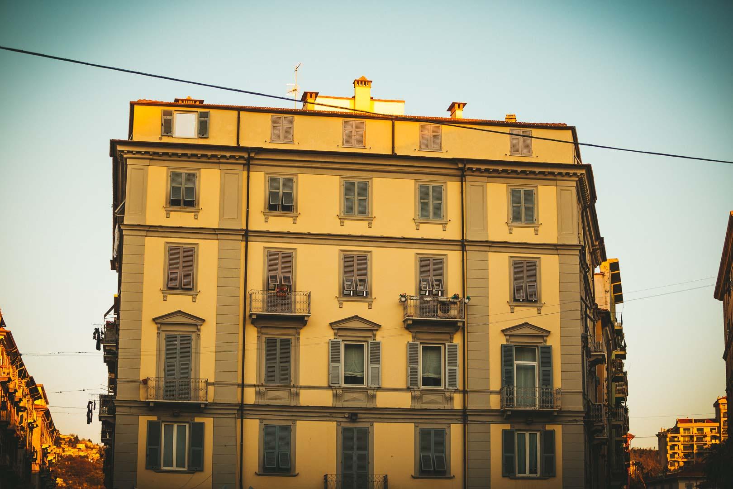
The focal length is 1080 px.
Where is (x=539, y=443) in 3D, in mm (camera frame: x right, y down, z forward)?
(7416, 8524, 46406)

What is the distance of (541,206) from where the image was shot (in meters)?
48.8

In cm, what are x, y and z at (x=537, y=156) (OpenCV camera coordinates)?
(781, -400, 4938)

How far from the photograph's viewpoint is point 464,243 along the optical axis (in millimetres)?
47844

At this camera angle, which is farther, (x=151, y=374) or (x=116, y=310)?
(x=116, y=310)

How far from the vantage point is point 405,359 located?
153 feet

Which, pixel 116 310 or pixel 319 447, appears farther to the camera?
pixel 116 310

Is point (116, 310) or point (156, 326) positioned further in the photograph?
point (116, 310)

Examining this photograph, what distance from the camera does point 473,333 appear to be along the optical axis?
4719cm

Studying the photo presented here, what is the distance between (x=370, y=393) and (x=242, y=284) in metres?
7.22

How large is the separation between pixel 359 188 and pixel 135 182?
32.0 feet

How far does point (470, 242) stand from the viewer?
47.8 metres

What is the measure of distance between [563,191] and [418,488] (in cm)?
1480

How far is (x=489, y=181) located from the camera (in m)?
48.7

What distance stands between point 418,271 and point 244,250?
7.67 m

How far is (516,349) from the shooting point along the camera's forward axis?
155 ft

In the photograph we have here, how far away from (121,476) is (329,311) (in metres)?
10.9

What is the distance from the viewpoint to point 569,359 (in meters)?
47.4

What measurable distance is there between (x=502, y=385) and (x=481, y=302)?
376cm

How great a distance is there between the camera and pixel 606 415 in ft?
224

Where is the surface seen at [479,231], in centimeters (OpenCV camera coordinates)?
(503, -59, 4812)
